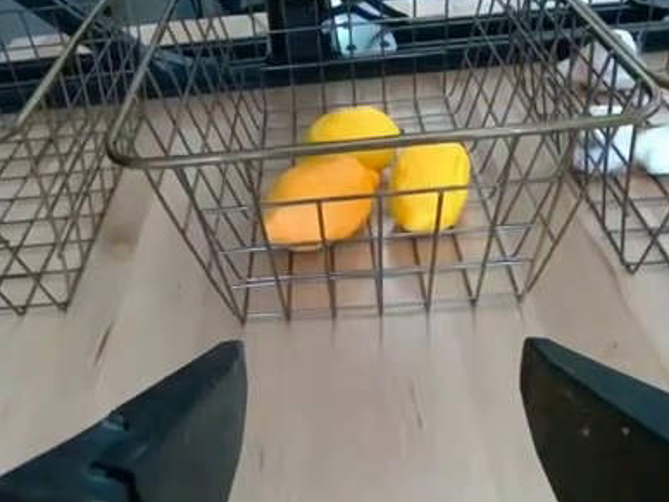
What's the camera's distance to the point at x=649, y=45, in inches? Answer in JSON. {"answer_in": 20.4}
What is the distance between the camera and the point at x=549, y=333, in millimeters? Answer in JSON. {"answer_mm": 292}
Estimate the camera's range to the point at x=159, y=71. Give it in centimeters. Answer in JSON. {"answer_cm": 51.4}
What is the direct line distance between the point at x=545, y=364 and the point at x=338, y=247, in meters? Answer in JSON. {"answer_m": 0.260}
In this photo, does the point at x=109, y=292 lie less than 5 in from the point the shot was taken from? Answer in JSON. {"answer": false}
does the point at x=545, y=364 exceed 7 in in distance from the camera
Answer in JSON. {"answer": false}
